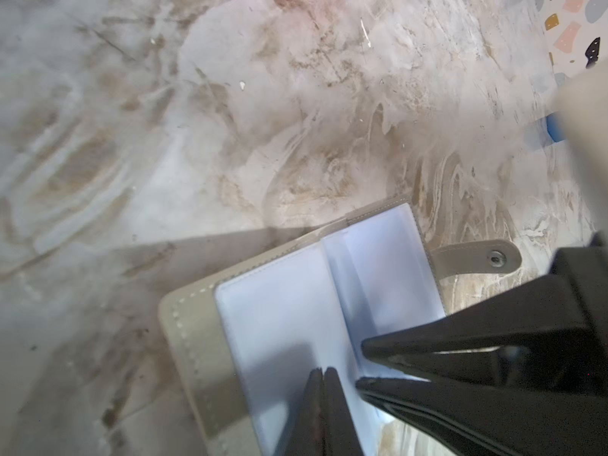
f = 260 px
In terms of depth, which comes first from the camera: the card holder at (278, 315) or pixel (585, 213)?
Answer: the card holder at (278, 315)
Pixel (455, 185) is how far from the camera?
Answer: approx. 210 millimeters
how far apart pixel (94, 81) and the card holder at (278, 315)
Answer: approx. 104 millimeters
